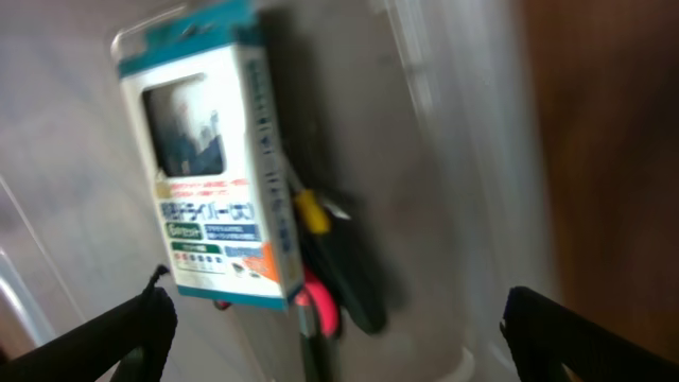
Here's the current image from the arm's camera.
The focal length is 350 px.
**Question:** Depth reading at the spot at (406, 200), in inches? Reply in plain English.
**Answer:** From the viewpoint of this photo, the spot at (406, 200) is 8.0 in away.

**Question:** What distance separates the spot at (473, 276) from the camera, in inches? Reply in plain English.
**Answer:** The spot at (473, 276) has a depth from the camera of 8.3 in.

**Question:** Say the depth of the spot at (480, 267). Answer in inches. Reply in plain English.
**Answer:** The depth of the spot at (480, 267) is 8.3 in.

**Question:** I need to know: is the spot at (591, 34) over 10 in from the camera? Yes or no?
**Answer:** No

